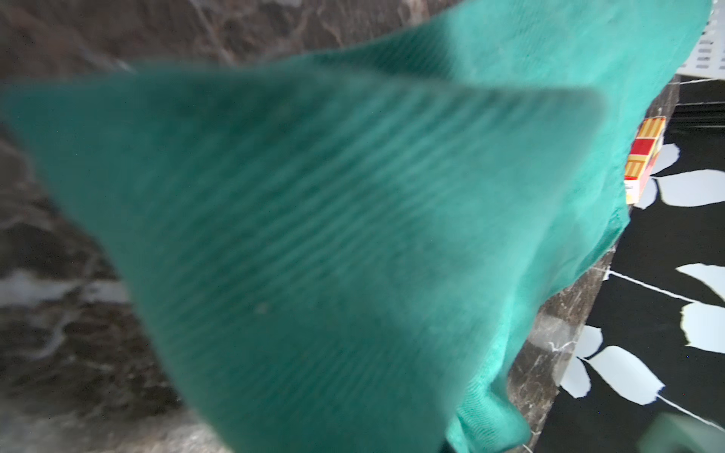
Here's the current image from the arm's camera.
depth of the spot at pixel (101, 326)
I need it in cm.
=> about 6.5 centimeters
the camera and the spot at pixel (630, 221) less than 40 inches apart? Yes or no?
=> yes
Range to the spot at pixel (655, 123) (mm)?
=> about 349 millimeters
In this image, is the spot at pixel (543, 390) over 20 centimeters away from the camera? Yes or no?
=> yes
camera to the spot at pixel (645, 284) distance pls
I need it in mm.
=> about 484 millimeters
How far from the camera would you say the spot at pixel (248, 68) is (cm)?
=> about 7.0 centimeters
